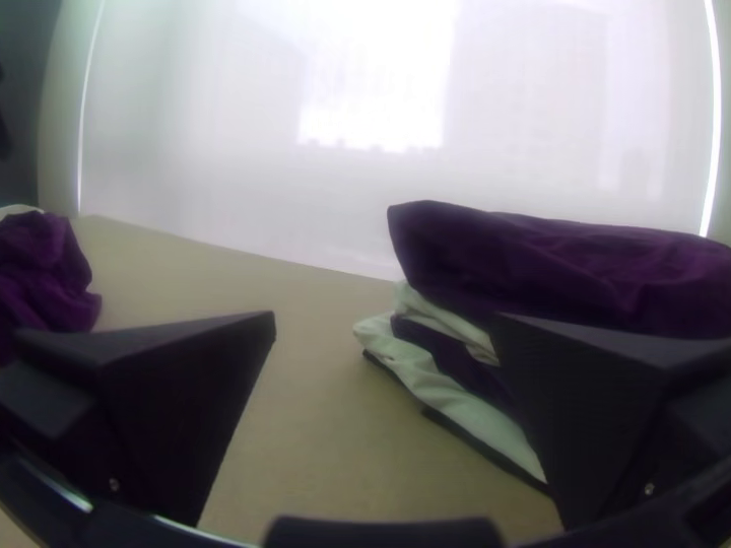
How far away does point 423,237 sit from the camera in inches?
11.45

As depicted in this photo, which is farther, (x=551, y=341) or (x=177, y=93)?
(x=177, y=93)

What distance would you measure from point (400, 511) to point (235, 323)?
0.182m

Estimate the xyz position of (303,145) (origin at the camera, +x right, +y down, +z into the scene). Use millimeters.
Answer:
(-131, -261, 676)

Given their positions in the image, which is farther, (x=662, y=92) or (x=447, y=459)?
(x=662, y=92)

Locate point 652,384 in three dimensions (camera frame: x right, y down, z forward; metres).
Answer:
(0.046, 0.020, 0.041)

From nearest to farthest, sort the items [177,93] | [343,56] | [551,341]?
[551,341] → [343,56] → [177,93]

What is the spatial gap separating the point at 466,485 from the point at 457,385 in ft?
0.288

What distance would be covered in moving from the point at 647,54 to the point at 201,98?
3.359ft

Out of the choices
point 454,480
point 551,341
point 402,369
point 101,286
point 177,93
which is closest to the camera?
point 551,341

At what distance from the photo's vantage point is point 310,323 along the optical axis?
419 millimetres

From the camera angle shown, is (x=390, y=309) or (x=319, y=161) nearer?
(x=390, y=309)

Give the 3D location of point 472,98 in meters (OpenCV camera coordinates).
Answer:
(0.197, -0.321, 0.564)

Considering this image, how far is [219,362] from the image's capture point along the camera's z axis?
0.077 m

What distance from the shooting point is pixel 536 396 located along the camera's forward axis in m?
0.079

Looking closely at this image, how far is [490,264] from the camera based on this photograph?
0.244 meters

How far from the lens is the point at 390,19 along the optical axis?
0.551 meters

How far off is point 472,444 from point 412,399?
2.92 inches

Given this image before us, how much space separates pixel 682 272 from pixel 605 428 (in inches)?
7.09

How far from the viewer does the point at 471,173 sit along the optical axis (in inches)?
23.91

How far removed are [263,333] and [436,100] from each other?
61.0 cm

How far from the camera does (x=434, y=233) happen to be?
0.284 metres

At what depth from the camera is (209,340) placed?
0.240 ft
